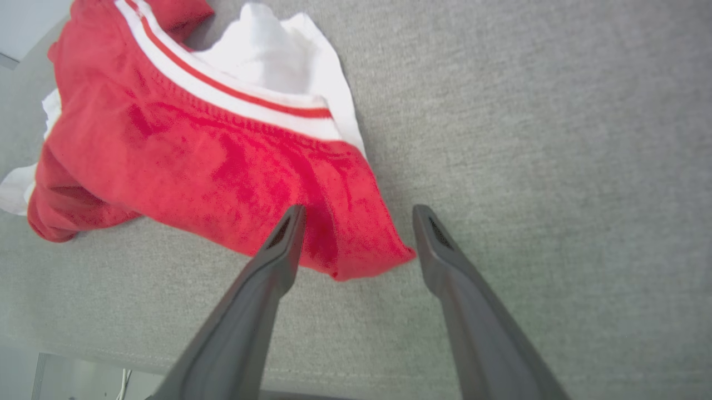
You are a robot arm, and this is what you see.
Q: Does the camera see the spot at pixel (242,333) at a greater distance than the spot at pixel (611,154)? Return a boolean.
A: False
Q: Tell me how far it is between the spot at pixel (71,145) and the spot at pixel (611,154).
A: 24.0 cm.
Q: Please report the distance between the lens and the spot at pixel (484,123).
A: 11.4 cm.
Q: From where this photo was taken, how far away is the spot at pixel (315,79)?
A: 13.6 cm.
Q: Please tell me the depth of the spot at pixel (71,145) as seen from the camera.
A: 12.9 cm.
